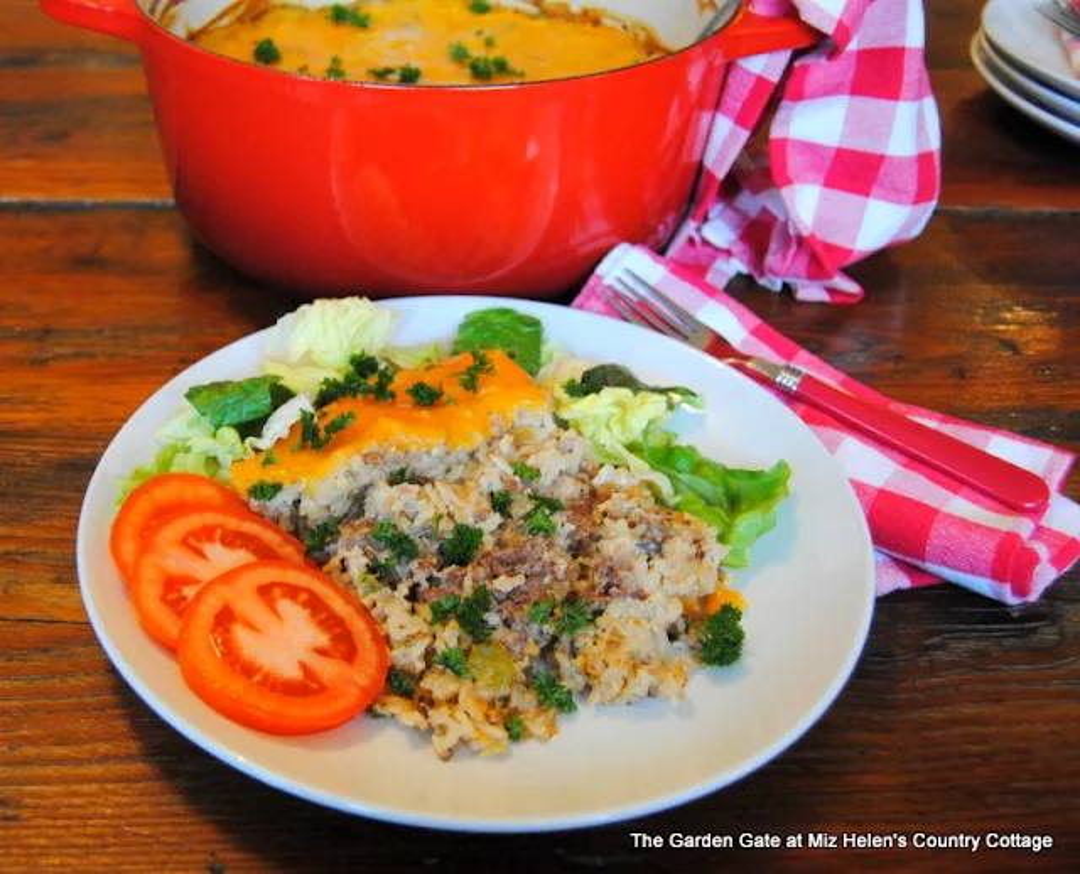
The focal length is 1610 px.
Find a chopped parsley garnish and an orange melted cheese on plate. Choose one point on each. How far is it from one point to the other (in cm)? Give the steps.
Chopped parsley garnish: pixel (358, 382), depth ≈ 60.1 cm
Orange melted cheese on plate: pixel (402, 420), depth ≈ 58.1 cm
Offset in the image plane ≈ 2.3 cm
Depth offset = 60.1 − 58.1 = 2.0 cm
Total distance = √(offset in the image plane² + depth offset²) = √(2.3² + 2.0²) = 3.0 cm
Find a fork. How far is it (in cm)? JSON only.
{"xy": [834, 399], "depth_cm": 63.6}
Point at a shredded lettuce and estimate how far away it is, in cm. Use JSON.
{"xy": [660, 453], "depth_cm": 60.9}
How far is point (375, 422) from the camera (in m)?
0.579
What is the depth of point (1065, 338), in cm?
71.7
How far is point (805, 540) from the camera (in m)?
0.572
